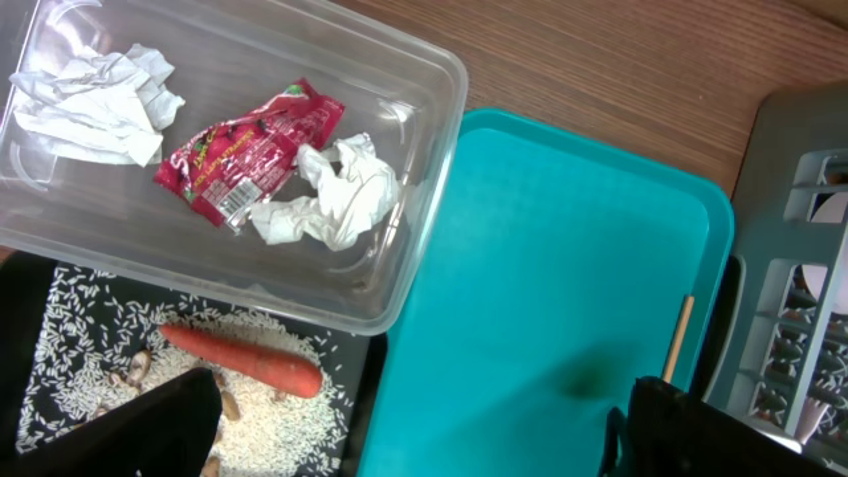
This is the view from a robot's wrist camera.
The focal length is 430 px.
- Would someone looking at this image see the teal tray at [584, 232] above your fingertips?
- Yes.
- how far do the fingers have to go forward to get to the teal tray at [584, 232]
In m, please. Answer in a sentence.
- The remaining forward travel before the fingers are even with the teal tray is 0.292 meters.
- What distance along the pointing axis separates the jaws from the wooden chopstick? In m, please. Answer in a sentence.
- To be level with the wooden chopstick, the gripper must still advance 0.281 meters.
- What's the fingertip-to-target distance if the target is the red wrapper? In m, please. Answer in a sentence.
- Measured from the fingertips, the red wrapper is 0.283 meters away.
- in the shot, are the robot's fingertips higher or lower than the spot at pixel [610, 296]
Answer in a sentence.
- In the shot, the robot's fingertips appear lower than the spot at pixel [610, 296].
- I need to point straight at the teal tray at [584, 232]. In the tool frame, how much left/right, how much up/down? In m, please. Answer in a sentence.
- The in-plane displacement from the gripper axis to the teal tray at [584, 232] amounts to 0.149 meters to the right and 0.098 meters down.
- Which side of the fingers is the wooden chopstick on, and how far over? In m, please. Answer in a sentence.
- The side offset from the fingertips to the wooden chopstick works out to 0.261 meters to the right.
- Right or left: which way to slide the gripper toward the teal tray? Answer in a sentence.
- From the hand's current position, the teal tray is to the right.
